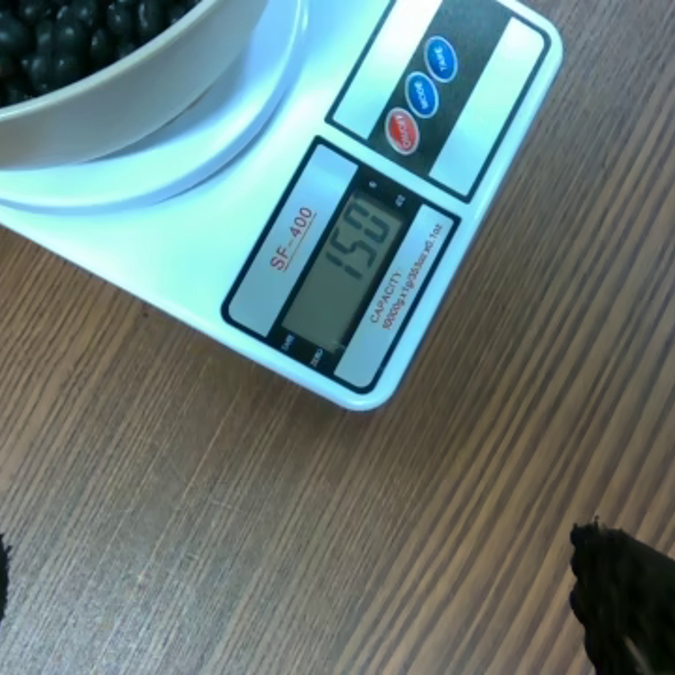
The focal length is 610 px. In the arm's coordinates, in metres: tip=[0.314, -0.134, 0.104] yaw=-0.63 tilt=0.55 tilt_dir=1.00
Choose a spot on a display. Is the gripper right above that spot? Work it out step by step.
Display: at (359, 254)
Spot straight below the gripper: (311, 467)
Offset right in the image ≈ 0.015 m
Offset up in the image ≈ 0.071 m
Image right, in the arm's axes = (cos(yaw), sin(yaw)) = (cos(-0.63), sin(-0.63)) = (0.808, -0.589)
Image up, in the arm's axes = (-sin(yaw), cos(yaw)) = (0.589, 0.808)
Move = offset right · image right + offset up · image up = 0.015 · (0.808, -0.589) + 0.071 · (0.589, 0.808) = (0.054, 0.049) m
New position = tip + move = (0.314, -0.134) + (0.054, 0.049) = (0.368, -0.085) m
Distance to move = √(0.054² + 0.049²) = 0.073 m
Lined up (within 0.02 m)? 0.073 ≥ 0.02, so no
